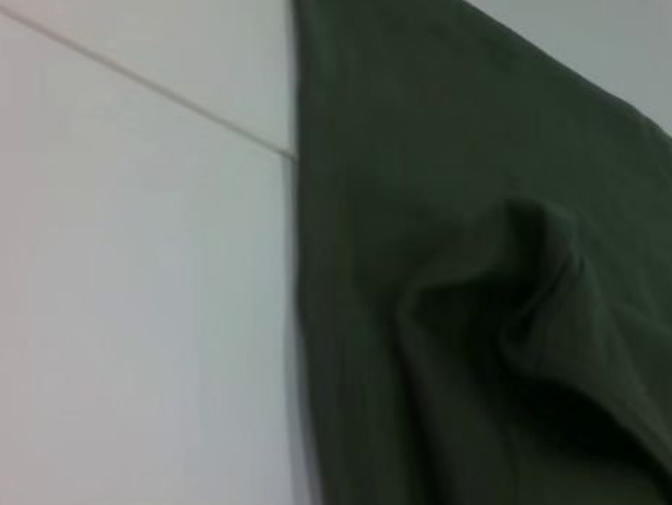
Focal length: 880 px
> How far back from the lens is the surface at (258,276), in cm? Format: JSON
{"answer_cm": 25.9}
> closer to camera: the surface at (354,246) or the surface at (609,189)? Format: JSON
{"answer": "surface at (354,246)"}
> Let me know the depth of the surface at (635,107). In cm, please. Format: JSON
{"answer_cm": 53.3}
